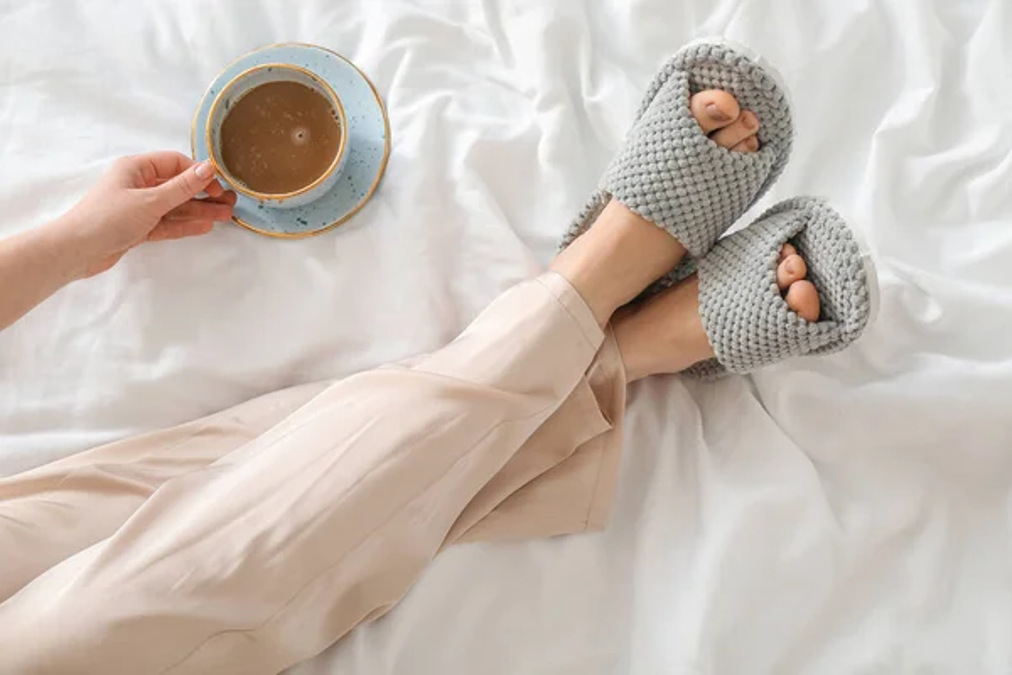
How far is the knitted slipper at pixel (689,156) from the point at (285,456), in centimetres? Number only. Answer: 36.5
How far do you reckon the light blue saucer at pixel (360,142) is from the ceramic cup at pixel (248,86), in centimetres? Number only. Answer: 9.7
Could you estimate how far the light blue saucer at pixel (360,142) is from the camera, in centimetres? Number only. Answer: 101.6
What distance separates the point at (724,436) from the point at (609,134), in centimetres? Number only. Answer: 26.5
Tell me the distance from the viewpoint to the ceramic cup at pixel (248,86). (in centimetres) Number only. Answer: 98.0
